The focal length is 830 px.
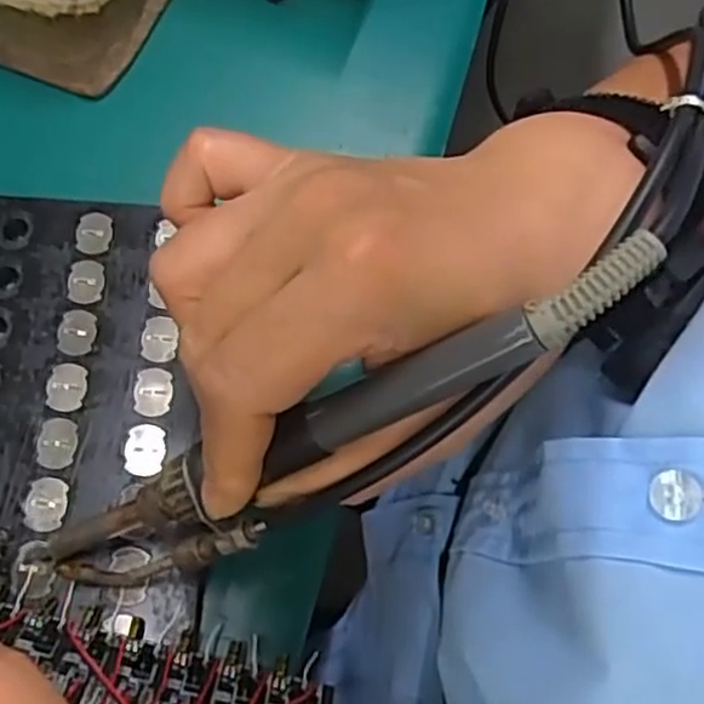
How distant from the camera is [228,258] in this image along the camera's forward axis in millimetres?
217

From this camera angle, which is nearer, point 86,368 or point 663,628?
point 663,628

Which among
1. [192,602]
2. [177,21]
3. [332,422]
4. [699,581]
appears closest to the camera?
[699,581]

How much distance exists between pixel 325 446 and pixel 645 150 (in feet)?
0.421

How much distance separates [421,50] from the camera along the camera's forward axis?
38.4 cm

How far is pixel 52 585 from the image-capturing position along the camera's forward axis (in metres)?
0.270

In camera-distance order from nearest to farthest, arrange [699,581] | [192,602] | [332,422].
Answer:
1. [699,581]
2. [332,422]
3. [192,602]

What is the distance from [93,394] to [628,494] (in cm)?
18.2

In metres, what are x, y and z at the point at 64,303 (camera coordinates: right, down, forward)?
(-0.109, -0.018, 0.303)

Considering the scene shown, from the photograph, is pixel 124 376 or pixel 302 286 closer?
pixel 302 286

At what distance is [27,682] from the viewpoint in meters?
0.219

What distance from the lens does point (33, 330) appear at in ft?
0.982

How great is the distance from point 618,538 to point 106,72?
0.284 metres

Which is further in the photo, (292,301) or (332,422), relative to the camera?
(332,422)

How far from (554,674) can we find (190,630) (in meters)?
0.118

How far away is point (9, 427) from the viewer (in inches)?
11.23

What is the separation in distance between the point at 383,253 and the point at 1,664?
15.0 cm

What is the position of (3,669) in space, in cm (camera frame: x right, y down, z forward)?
(-9.3, 8.4, 21.9)

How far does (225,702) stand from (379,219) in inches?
6.04

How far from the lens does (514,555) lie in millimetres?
261

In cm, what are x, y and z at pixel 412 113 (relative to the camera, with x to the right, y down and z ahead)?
(2.7, -10.8, 37.0)

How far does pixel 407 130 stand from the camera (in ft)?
1.202

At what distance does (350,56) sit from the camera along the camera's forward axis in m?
0.385
